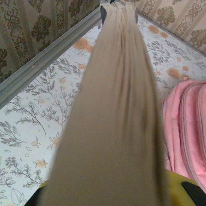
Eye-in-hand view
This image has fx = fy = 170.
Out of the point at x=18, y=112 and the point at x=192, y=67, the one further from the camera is the point at x=192, y=67.
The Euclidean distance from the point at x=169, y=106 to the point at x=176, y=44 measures 32 centimeters.
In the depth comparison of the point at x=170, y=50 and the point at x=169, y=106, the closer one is the point at x=169, y=106.
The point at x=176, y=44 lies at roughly 54 centimeters from the camera.
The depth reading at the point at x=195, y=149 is 29 centimeters.
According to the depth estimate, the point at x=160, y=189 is 6 centimeters from the camera.
